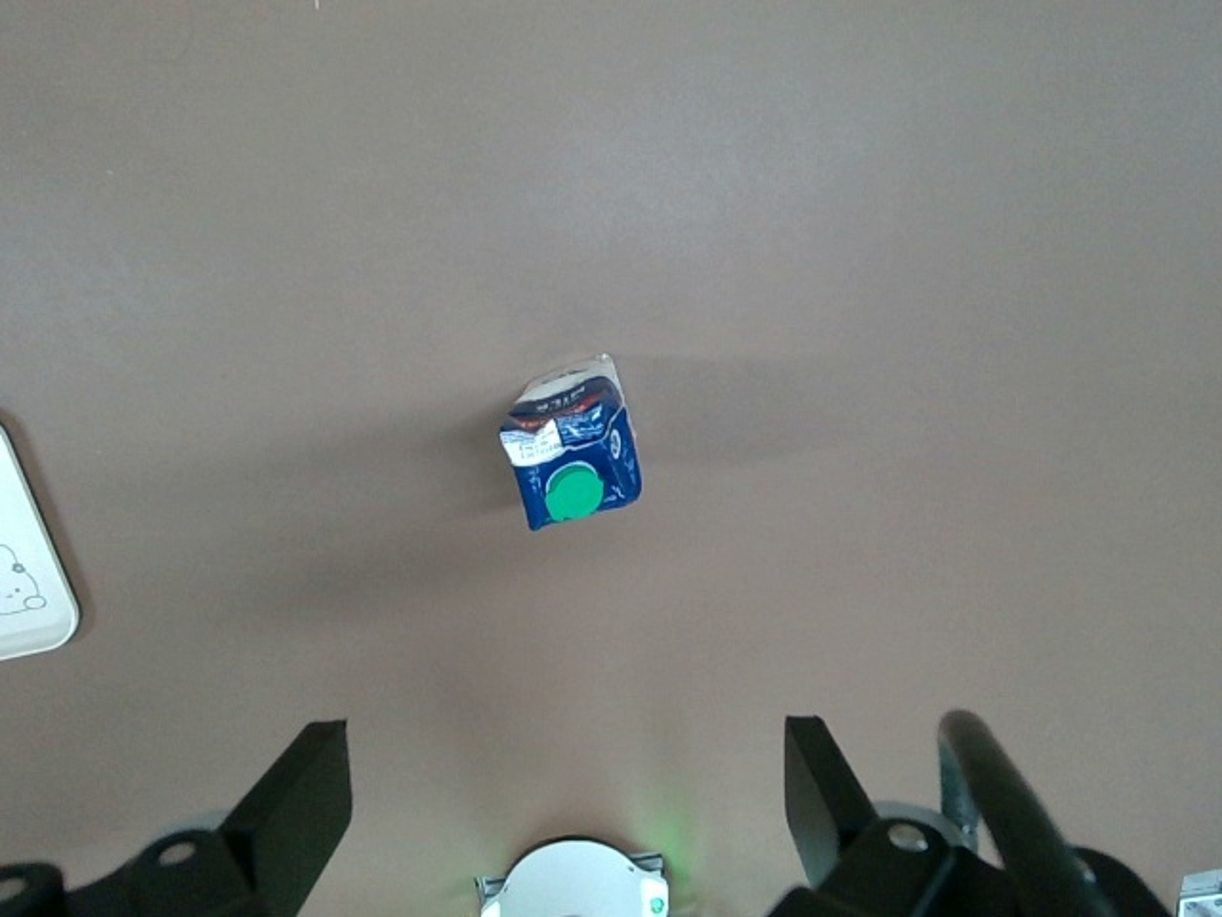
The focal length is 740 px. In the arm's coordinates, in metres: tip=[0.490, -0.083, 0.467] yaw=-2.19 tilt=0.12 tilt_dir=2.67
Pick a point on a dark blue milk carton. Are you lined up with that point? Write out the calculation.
Dark blue milk carton: at (566, 434)
Going straight down, the gripper lands at: (583, 457)
Offset right in the image ≈ -0.010 m
Offset up in the image ≈ 0.014 m
Image right, in the arm's axes = (cos(yaw), sin(yaw)) = (cos(-2.19), sin(-2.19)) = (-0.580, -0.814)
Image up, in the arm's axes = (-sin(yaw), cos(yaw)) = (0.814, -0.580)
Move = offset right * image right + offset up * image up = -0.010 * (-0.580, -0.814) + 0.014 * (0.814, -0.580) = (0.017, 0.000) m
Goal = tip + move = (0.490, -0.083) + (0.017, 0.000) = (0.507, -0.083) m
Length of the move = sqrt(0.017^2 + 0.000^2) = 0.017 m
Lined up (within 0.02 m)? 0.017 < 0.02, so yes
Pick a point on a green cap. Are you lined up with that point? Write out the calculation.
Green cap: at (575, 488)
Going straight down, the gripper lands at: (583, 457)
Offset right in the image ≈ -0.005 m
Offset up in the image ≈ -0.017 m
Image right, in the arm's axes = (cos(yaw), sin(yaw)) = (cos(-2.19), sin(-2.19)) = (-0.580, -0.814)
Image up, in the arm's axes = (-sin(yaw), cos(yaw)) = (0.814, -0.580)
Move = offset right * image right + offset up * image up = -0.005 * (-0.580, -0.814) + (-0.017) * (0.814, -0.580) = (-0.011, 0.014) m
Goal = tip + move = (0.490, -0.083) + (-0.011, 0.014) = (0.479, -0.069) m
Length of the move = sqrt((-0.011)^2 + 0.014^2) = 0.018 m
Lined up (within 0.02 m)? 0.018 < 0.02, so yes
